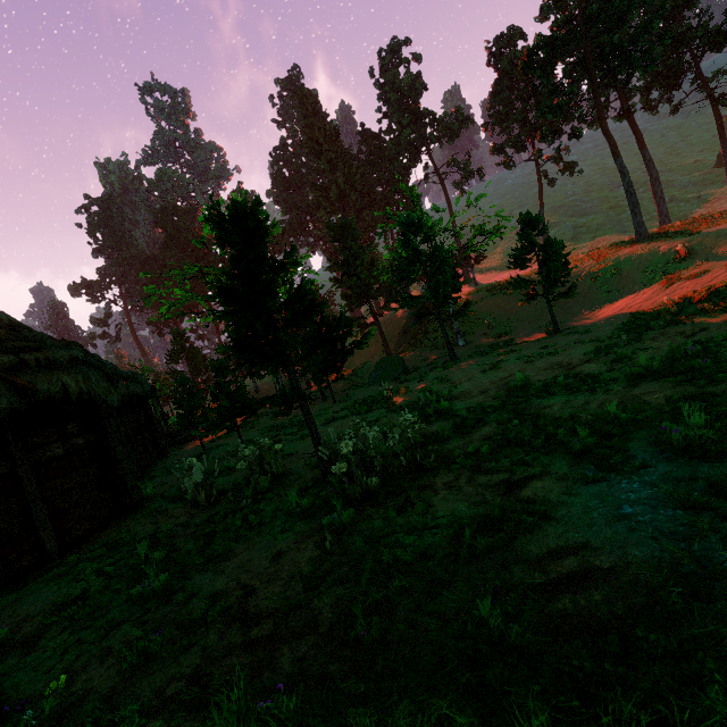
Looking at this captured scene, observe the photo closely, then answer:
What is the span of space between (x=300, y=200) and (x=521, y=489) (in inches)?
2259

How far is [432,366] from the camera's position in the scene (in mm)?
21875

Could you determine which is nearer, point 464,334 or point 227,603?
point 227,603

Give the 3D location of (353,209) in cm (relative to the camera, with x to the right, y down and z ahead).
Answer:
(-139, -2223, 5250)

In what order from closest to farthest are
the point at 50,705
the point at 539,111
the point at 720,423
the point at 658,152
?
the point at 50,705 < the point at 720,423 < the point at 539,111 < the point at 658,152

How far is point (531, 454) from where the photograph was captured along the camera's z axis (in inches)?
220

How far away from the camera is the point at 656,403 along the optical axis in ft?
19.5

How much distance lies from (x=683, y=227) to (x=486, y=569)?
1276 inches

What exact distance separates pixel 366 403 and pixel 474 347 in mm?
10094

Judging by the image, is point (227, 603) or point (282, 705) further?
point (227, 603)

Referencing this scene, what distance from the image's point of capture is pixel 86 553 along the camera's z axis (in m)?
6.75

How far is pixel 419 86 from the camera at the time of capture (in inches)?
1711

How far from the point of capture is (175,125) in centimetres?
6969

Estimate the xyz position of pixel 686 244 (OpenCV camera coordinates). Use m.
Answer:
(17.45, -6.41, 19.62)

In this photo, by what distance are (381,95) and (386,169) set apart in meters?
8.10

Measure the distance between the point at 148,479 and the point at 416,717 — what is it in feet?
48.0

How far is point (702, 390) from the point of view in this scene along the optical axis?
5664 millimetres

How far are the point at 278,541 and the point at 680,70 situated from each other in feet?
159

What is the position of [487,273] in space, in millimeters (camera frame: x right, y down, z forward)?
(17377, -12616, 50781)

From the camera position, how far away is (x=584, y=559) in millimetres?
3154

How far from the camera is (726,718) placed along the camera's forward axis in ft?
5.07

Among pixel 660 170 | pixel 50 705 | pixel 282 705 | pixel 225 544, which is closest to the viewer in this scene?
pixel 282 705

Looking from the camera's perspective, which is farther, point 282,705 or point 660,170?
point 660,170
